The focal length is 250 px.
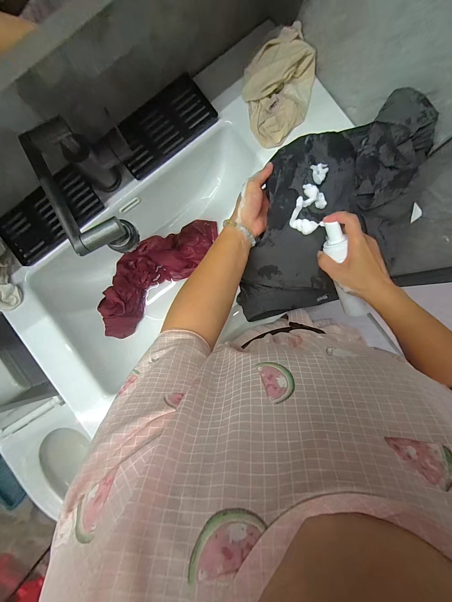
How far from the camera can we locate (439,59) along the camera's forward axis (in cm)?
32.2

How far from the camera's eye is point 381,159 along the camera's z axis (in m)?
0.385

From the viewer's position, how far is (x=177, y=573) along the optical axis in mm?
130

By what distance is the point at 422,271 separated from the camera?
67.7 centimetres

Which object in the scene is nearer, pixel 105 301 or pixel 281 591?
pixel 281 591

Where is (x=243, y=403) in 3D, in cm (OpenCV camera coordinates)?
(1.3, 8.0, 19.8)

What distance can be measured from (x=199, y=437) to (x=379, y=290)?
30.6cm

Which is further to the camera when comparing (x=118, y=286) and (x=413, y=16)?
(x=118, y=286)

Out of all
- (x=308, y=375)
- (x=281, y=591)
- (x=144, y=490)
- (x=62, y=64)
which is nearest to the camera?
(x=281, y=591)

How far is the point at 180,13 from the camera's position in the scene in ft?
1.364

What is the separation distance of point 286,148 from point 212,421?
16.29 inches

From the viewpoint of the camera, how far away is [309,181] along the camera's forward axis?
392 millimetres

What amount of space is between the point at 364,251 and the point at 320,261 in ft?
0.200

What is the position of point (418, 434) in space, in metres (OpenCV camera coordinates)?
(0.132, 0.091, 0.173)

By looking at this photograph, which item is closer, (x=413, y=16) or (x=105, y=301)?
(x=413, y=16)

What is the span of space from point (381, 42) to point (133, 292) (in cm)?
63.4

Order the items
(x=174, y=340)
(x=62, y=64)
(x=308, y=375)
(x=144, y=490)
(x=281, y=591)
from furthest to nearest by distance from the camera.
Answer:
(x=62, y=64) > (x=174, y=340) > (x=308, y=375) > (x=144, y=490) > (x=281, y=591)

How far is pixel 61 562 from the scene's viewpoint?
148 millimetres

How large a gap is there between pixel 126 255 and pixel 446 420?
25.64 inches

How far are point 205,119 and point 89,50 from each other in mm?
208

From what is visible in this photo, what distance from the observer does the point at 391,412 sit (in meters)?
0.185

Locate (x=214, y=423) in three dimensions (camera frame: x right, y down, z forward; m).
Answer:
(-0.009, 0.095, 0.195)

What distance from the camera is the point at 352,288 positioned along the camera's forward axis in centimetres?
36.7
